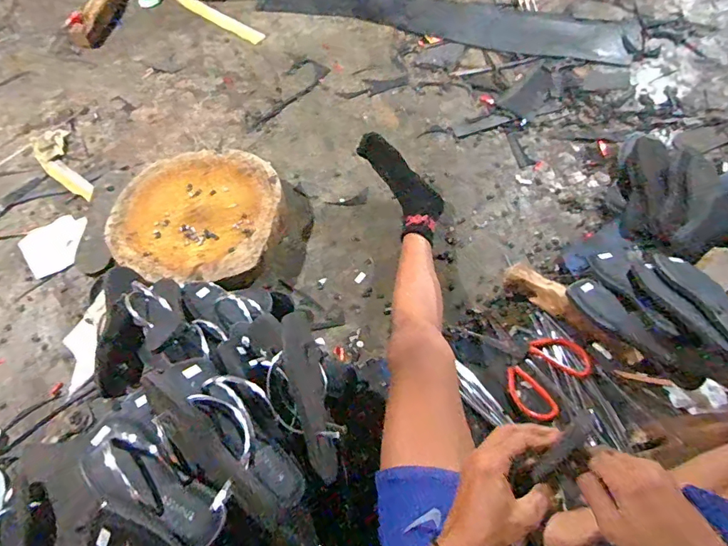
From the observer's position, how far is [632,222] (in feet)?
3.033

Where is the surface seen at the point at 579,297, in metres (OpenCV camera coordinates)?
(0.385, 0.044, 0.801)

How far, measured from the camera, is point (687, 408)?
74.3 cm

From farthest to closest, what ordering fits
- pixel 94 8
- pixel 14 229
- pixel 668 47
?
pixel 94 8, pixel 668 47, pixel 14 229

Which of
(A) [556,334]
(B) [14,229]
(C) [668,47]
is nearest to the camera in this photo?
(A) [556,334]

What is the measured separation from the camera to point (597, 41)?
3.923 feet

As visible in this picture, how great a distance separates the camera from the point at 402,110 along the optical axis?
1116mm

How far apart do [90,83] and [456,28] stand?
3.519 feet

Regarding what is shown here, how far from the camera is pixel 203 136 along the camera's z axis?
1.146m

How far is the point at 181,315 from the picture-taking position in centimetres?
70.4

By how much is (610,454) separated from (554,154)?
32.67 inches

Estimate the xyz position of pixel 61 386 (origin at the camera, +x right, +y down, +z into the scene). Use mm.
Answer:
(-580, 218, 862)

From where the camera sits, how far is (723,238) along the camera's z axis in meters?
0.866

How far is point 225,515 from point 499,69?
120.8 centimetres

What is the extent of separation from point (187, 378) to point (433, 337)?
1.167 feet

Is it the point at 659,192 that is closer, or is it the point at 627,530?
the point at 627,530

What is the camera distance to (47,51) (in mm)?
1296

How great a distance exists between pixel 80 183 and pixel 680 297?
4.322 ft

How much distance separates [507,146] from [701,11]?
755 mm

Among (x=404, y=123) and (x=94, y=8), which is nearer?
(x=404, y=123)

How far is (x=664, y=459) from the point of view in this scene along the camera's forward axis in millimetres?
684

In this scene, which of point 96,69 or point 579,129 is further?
point 96,69

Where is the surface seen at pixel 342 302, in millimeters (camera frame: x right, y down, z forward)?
(-42, 58, 899)
